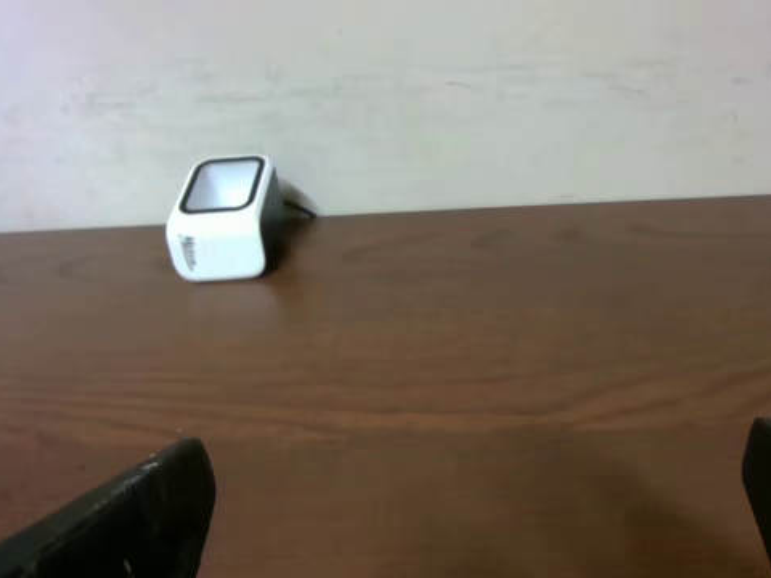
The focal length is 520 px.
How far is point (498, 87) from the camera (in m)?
0.546
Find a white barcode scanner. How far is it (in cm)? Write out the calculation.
Location: (225, 222)
Edges: (168, 223), (285, 214)
Size in pixels = √((285 − 168)² + (223 − 214)²) = 117 px
True size ≈ 11.3 cm
Distance from the camera = focal length × true size / size in pixels = 520 × 11.3 / 117 = 50.2 cm
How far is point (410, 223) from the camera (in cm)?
58.8
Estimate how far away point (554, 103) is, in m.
0.554
